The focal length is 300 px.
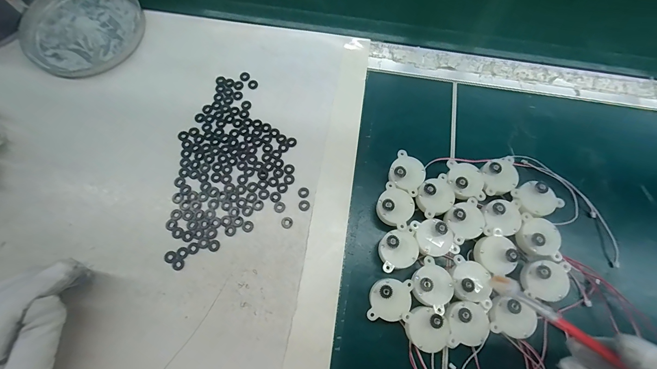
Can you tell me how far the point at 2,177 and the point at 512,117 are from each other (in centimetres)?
52.2

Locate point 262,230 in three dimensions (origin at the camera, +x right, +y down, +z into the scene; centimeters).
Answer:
(-6.2, 4.3, 28.3)

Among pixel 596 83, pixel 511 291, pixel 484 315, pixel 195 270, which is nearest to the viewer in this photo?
pixel 511 291

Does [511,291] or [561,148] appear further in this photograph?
[561,148]

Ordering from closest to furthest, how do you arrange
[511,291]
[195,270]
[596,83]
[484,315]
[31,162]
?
[511,291] < [484,315] < [195,270] < [31,162] < [596,83]

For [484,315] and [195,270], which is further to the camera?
[195,270]

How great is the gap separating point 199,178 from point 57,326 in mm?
150

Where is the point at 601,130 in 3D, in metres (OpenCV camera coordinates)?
(0.291, -0.057, 0.319)

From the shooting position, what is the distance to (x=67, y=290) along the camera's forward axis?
251 millimetres

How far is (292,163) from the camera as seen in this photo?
304 millimetres

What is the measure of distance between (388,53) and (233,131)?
19.6 centimetres

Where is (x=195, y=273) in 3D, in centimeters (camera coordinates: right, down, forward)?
(-12.0, 8.0, 27.1)

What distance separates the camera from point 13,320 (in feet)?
0.68

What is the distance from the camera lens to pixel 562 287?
0.801ft

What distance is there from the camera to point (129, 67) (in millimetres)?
340

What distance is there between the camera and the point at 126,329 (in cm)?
25.6

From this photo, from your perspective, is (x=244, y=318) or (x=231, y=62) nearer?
(x=244, y=318)

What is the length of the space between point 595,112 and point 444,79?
0.16 meters

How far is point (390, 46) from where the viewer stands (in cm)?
34.9

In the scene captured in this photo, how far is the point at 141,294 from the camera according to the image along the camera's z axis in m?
0.26

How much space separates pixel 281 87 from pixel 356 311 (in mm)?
239

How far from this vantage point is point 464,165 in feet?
0.92
